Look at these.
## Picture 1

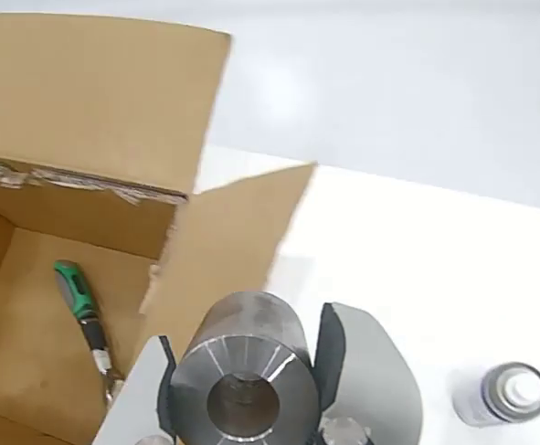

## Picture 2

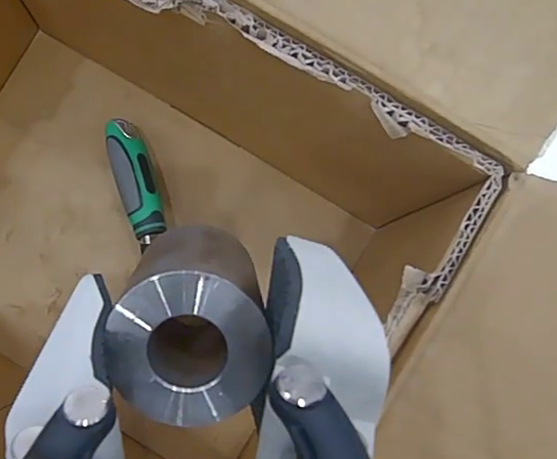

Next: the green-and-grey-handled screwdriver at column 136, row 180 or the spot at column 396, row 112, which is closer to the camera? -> spot at column 396, row 112
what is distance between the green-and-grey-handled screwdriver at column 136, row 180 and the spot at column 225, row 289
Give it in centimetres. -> 24.2
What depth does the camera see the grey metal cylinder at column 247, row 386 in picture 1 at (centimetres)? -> 10.3
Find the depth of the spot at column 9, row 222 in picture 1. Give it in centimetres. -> 53.0
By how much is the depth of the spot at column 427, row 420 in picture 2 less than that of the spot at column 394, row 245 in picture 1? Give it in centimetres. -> 26.3
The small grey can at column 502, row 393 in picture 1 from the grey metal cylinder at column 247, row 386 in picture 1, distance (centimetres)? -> 26.2
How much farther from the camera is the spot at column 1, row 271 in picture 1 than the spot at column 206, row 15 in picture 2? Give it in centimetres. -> 29.7
